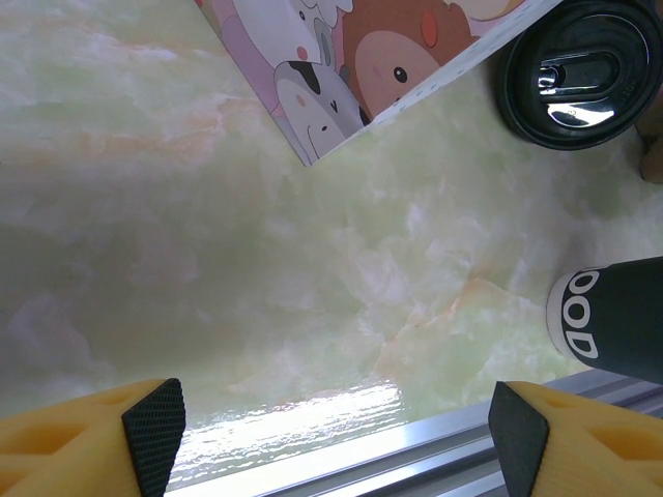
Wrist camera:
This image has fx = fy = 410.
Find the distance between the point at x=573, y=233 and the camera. Maybe 29.1 cm.
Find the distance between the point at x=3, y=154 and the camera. Maybe 15.6 cm.
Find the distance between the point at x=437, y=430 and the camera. Maybe 22.6 cm.
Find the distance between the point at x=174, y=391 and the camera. Maybe 9.4 cm.
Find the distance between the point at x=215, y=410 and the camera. Maybe 17.9 cm.
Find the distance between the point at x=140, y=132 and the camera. Maybe 17.7 cm.
